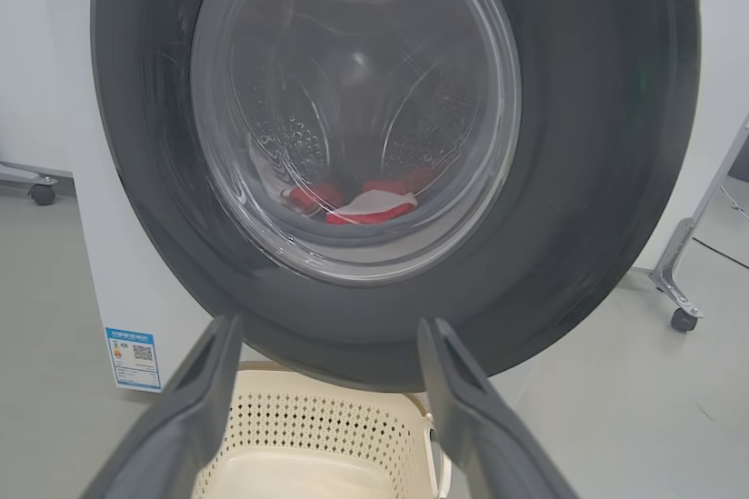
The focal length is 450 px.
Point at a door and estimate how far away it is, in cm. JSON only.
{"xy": [601, 165], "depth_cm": 26.7}
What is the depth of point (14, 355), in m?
0.710
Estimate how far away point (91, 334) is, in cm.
78.0
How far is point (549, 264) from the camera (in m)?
0.306
